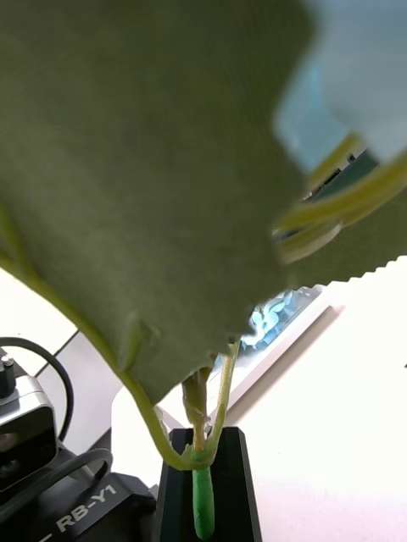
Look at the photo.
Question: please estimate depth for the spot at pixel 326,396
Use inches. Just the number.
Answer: 17.7

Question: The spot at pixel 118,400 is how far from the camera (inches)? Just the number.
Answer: 36.4

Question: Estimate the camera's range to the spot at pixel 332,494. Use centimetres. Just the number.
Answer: 35.2

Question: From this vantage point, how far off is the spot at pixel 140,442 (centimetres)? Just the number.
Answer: 69.2

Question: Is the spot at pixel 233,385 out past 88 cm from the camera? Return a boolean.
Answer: false

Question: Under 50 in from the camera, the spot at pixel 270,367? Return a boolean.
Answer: true

